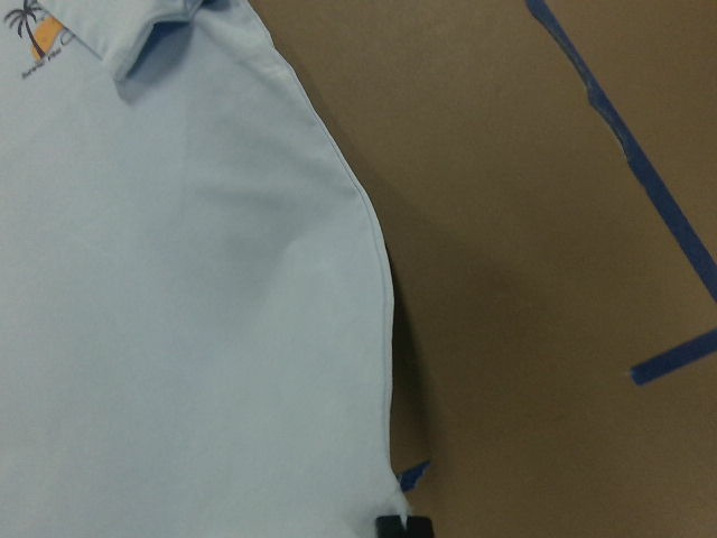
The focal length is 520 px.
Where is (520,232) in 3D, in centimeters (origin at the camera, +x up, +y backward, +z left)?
(2.0, -29.7, -9.2)

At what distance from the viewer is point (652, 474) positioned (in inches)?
10.46

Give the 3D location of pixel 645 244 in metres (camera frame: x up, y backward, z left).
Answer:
(0.012, -0.280, -0.155)

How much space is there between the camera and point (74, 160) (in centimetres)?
38.5

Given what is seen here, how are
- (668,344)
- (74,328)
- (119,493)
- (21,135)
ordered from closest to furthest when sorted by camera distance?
(668,344) → (119,493) → (74,328) → (21,135)

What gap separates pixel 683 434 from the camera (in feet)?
0.87

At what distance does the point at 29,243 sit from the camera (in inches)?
15.18

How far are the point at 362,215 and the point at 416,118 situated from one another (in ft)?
0.23

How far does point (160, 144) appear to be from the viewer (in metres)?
0.37

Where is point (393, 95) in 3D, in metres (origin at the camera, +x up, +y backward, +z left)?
(0.108, -0.328, -0.021)

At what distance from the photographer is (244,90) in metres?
0.35

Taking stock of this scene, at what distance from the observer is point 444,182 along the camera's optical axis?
1.025 feet

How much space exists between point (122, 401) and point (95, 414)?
0.075ft

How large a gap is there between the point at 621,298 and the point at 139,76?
0.35 m

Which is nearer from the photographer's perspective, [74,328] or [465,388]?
[465,388]

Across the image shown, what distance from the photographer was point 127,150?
37.4cm

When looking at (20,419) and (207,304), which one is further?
(20,419)

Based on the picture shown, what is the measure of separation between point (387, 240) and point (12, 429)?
0.987ft

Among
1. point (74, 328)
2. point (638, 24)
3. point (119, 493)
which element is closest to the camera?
point (638, 24)

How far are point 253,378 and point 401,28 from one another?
0.24 metres

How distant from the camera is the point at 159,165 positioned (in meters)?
0.36

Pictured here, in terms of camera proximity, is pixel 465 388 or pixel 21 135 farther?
pixel 21 135

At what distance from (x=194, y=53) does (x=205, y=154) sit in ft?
0.25
